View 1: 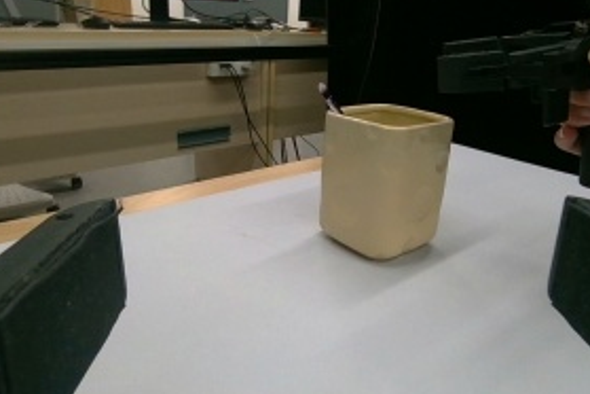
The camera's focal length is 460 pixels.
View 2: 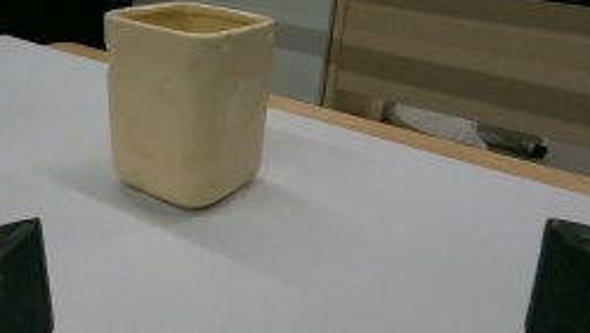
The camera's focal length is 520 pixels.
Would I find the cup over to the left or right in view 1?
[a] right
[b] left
a
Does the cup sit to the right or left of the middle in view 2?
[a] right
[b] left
b
